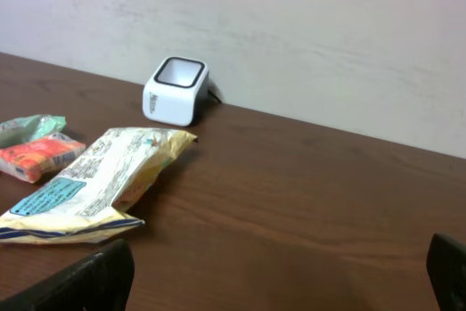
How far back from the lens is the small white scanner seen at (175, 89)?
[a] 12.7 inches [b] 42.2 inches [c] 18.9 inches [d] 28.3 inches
c

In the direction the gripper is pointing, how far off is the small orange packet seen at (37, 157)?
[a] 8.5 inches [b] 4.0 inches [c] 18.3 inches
a

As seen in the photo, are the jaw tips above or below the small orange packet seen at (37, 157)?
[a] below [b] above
a

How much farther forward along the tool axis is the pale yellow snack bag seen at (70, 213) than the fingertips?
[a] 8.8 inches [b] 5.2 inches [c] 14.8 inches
b

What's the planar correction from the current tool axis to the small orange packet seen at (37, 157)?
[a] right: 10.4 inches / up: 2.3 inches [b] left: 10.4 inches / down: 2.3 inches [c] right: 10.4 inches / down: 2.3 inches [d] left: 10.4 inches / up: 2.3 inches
b

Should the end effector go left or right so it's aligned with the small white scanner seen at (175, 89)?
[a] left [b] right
a

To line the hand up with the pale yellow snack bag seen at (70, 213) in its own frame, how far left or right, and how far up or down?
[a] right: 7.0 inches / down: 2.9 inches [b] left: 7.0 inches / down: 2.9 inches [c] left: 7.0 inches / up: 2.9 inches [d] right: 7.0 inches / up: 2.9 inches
b

